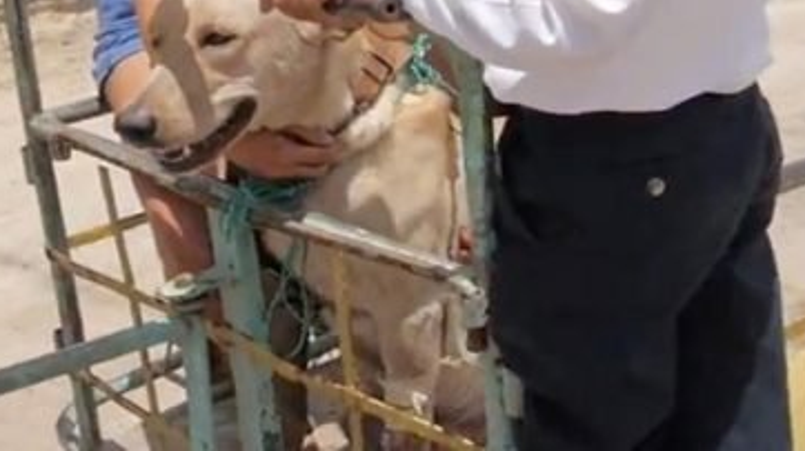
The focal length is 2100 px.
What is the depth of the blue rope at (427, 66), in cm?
297.5
